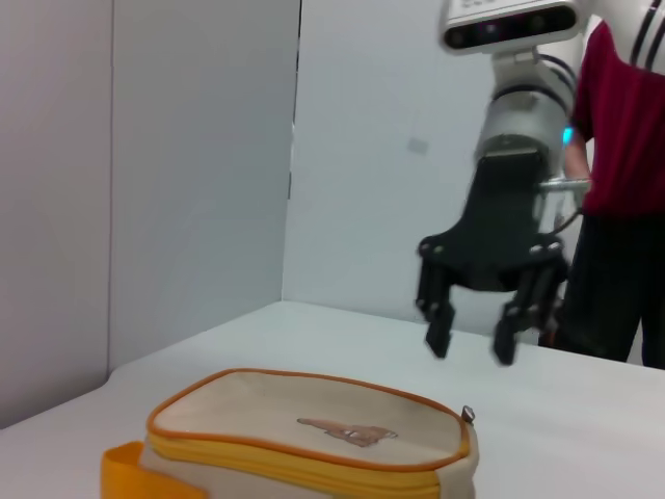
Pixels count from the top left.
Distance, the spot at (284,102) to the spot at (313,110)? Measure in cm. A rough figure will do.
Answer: 5 cm
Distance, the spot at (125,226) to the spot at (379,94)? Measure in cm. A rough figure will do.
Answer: 47 cm
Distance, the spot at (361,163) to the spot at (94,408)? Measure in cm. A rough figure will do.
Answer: 56 cm
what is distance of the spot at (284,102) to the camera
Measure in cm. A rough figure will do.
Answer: 97 cm
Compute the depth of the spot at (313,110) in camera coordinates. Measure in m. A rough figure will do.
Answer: 1.00 m
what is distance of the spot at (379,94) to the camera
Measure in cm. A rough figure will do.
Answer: 96 cm
